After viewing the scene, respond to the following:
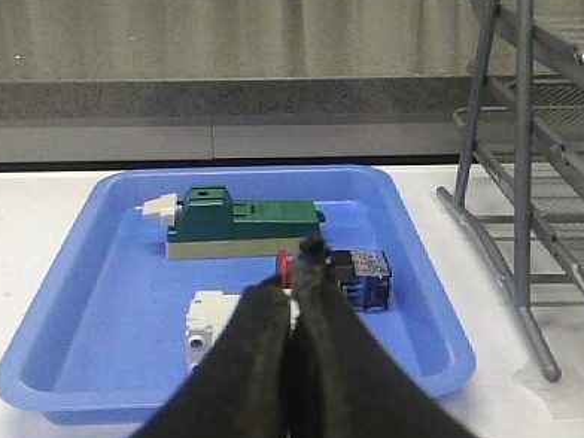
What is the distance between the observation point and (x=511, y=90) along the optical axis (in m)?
0.53

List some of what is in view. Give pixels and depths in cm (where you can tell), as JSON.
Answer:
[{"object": "white block", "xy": [207, 318], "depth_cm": 43.1}, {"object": "blue tray", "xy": [63, 315], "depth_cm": 47.3}, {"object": "green block", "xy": [236, 219], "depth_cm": 56.3}, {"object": "grey counter", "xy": [110, 63]}, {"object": "button", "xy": [370, 279], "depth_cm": 49.1}]

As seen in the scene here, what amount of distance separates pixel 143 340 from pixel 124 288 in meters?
0.07

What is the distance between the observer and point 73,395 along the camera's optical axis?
15.23 inches

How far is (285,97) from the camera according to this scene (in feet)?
2.38

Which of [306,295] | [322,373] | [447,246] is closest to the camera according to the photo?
[322,373]

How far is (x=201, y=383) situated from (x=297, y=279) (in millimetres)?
36

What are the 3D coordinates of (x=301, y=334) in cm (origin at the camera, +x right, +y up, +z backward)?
(0.1, -1.7, -10.8)

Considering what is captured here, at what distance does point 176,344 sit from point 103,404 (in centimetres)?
9.3

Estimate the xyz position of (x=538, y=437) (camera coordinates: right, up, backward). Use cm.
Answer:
(13.1, -11.5, -40.1)

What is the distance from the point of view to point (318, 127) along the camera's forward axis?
744mm

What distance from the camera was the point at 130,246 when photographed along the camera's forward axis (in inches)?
23.26

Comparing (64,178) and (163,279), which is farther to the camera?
(64,178)

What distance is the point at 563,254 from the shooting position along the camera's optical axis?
1.394 feet

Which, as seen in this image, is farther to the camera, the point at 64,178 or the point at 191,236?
the point at 64,178

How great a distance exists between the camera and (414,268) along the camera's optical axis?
50.1cm

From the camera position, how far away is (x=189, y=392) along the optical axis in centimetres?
8.7

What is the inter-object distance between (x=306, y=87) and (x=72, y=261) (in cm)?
31.0
